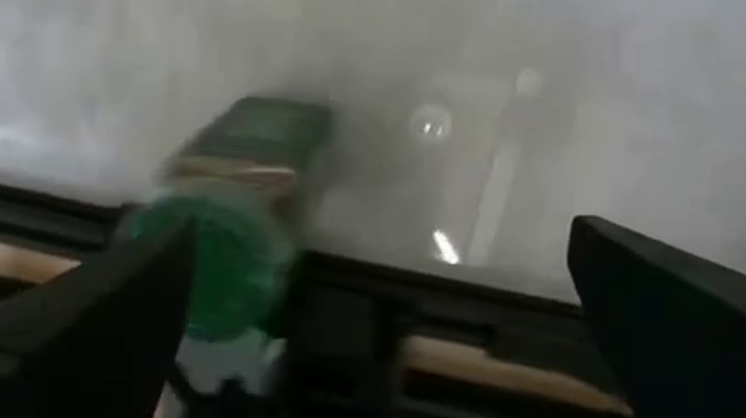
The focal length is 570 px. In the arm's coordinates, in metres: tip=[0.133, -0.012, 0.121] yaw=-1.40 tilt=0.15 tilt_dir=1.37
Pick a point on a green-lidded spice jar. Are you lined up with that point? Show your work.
Green-lidded spice jar: pixel (216, 259)
Where the gripper would land: (405, 91)
Offset right in the picture ~ -0.046 m
Offset up in the picture ~ -0.024 m
Picture right, in the arm's axes = (cos(yaw), sin(yaw)) = (cos(-1.40), sin(-1.40)) = (0.170, -0.985)
Picture up, in the arm's axes = (-sin(yaw), cos(yaw)) = (0.985, 0.170)
Move = offset right * picture right + offset up * picture up = -0.046 * (0.170, -0.985) + (-0.024) * (0.985, 0.170) = (-0.031, 0.041) m
Goal = tip + move = (0.133, -0.012) + (-0.031, 0.041) = (0.102, 0.029) m
Length of the move = sqrt((-0.031)**2 + 0.041**2) = 0.051 m
Lined up (within 0.02 m)? 0.051 >= 0.02, so no
